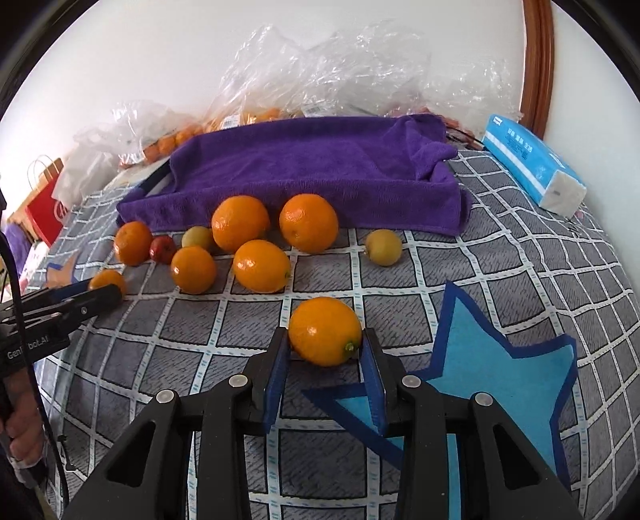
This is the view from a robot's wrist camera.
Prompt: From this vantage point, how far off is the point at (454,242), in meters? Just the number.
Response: 0.168

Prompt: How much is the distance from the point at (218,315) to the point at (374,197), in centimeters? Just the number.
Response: 13.0

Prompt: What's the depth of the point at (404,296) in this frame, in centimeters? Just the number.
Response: 14.1

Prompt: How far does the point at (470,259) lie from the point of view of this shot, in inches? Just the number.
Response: 6.0

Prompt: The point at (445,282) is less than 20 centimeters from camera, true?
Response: yes

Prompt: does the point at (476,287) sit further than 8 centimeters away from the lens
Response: yes

